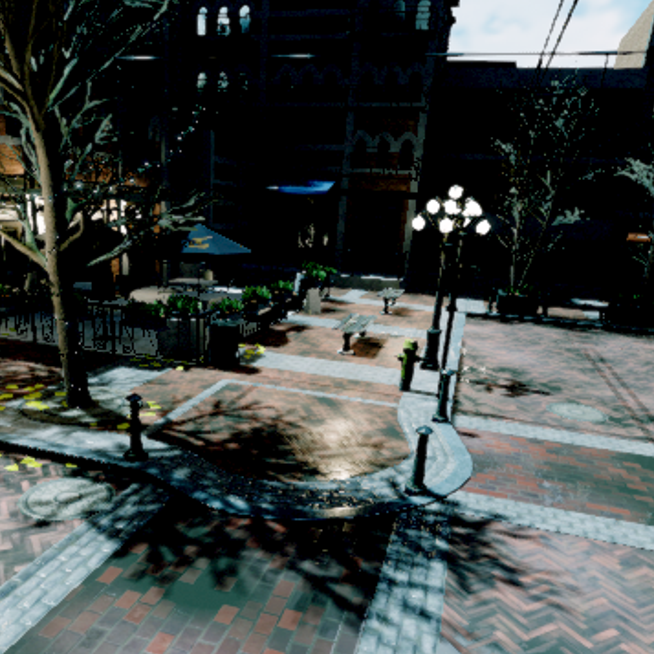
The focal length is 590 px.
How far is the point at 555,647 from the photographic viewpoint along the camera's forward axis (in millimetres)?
4647

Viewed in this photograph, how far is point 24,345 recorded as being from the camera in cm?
1241

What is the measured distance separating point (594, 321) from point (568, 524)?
16089 millimetres

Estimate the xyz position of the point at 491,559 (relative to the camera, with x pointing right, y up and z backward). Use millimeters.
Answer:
(1694, -2410, -5885)

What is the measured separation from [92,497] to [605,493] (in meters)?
6.48

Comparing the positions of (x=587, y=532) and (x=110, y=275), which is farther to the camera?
(x=110, y=275)

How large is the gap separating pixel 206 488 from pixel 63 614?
2.49 m

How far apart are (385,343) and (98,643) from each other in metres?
11.9

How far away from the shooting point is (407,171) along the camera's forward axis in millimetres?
26562

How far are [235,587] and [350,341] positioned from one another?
34.7ft

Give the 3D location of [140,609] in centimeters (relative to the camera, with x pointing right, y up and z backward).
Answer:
(-158, -239, -455)

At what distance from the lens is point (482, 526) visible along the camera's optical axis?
6.55 m

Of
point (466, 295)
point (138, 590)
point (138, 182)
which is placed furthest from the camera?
point (466, 295)

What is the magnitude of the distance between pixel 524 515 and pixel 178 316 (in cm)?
756

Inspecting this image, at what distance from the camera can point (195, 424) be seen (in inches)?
339

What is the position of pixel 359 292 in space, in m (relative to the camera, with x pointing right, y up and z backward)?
(1.27, 1.27, -24.76)

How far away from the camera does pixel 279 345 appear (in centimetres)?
1426

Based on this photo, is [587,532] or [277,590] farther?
[587,532]

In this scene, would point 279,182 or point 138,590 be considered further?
point 279,182

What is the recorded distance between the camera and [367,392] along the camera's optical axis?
10935 mm

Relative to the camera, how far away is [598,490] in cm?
781

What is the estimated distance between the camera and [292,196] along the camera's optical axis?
2810cm

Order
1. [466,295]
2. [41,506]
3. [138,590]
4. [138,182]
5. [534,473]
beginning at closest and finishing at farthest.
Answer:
[138,590] < [41,506] < [534,473] < [138,182] < [466,295]
